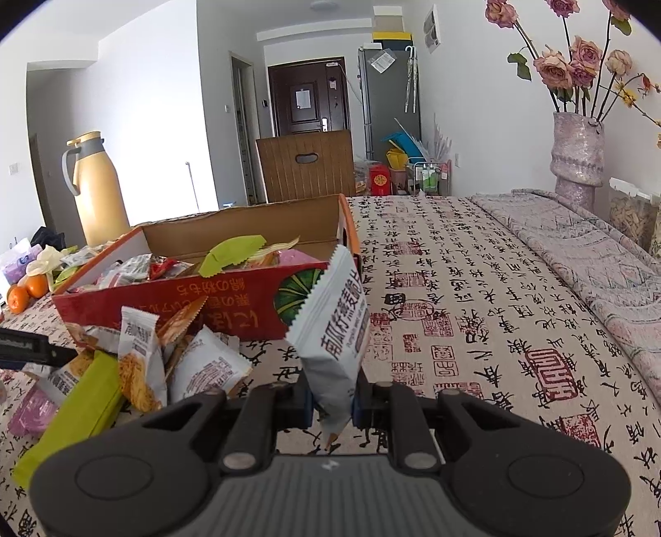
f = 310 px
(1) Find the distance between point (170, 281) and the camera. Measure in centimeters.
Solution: Somewhere near 21.7 cm.
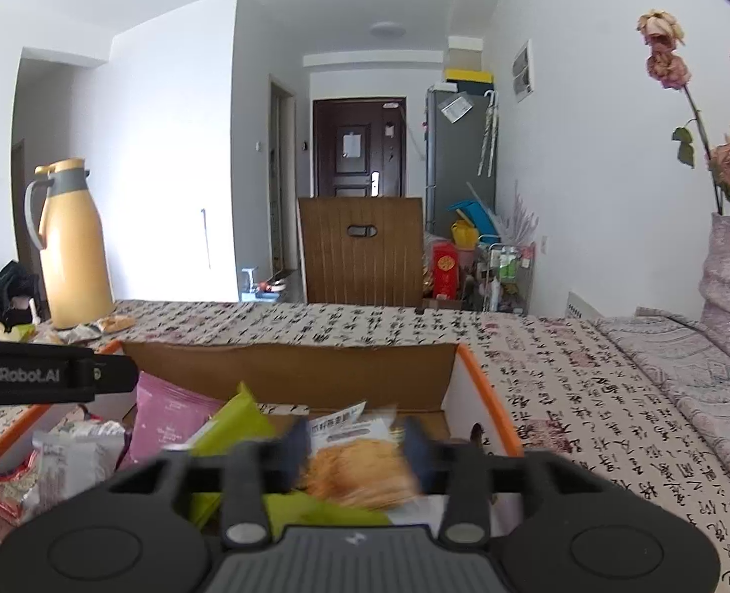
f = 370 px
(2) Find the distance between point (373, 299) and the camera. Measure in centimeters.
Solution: Somewhere near 115.4 cm.
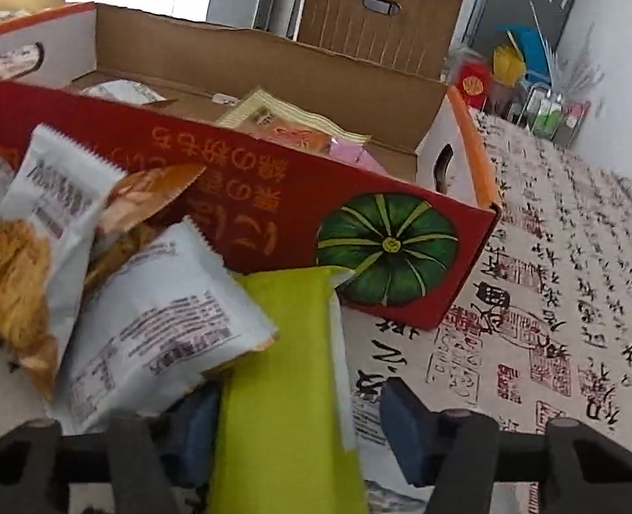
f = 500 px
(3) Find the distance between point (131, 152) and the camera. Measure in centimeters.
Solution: Somewhere near 19.7 cm.
